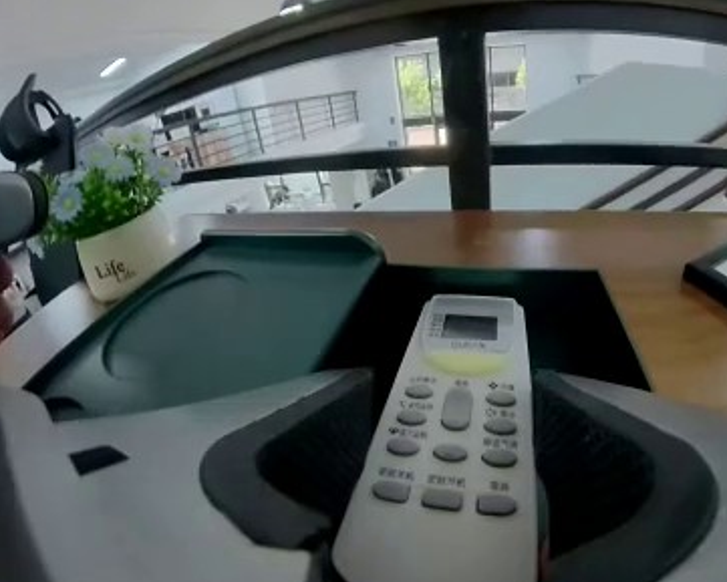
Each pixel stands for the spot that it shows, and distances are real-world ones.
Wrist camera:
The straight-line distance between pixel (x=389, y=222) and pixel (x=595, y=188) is 169.7 cm.
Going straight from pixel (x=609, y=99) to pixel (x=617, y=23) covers 157.6 cm.
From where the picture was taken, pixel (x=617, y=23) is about 17.8 cm away.
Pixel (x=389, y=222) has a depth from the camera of 38.6 cm.
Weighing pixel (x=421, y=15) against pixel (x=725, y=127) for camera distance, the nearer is pixel (x=421, y=15).
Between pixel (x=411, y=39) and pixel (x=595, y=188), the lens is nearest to pixel (x=411, y=39).
